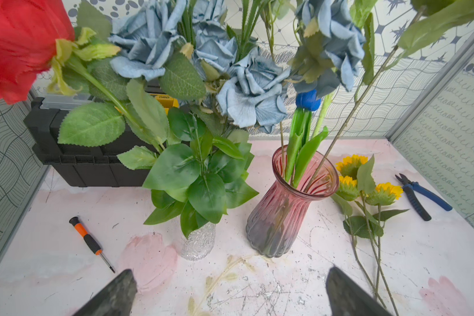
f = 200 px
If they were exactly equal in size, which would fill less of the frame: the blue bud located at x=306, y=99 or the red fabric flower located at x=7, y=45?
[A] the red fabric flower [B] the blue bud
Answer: [B]
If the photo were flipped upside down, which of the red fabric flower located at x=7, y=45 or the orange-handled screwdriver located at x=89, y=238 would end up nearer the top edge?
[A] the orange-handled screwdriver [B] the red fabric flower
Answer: [A]
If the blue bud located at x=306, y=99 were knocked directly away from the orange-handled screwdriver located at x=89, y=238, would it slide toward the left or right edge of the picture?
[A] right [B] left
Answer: [A]
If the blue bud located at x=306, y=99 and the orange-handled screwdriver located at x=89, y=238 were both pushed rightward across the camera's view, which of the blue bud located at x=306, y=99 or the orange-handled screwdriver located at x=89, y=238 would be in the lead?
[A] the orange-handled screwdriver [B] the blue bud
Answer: [B]
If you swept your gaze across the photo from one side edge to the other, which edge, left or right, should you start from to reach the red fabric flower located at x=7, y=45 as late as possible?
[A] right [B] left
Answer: [A]
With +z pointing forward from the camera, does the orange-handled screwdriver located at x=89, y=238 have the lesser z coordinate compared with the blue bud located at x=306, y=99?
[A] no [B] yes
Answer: [A]
